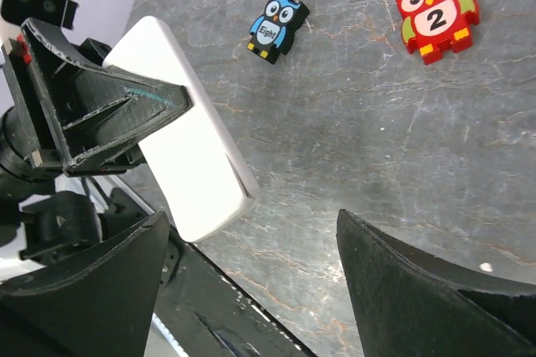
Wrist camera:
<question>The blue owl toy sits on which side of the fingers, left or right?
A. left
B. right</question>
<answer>B</answer>
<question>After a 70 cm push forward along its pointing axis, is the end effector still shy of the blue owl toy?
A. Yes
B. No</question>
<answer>B</answer>
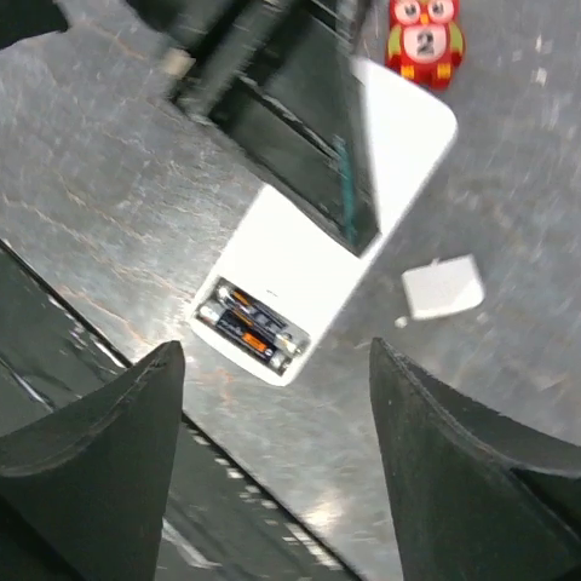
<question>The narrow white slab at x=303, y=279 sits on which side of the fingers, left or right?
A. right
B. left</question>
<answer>A</answer>
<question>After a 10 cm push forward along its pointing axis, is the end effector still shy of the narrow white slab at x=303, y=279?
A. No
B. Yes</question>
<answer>A</answer>
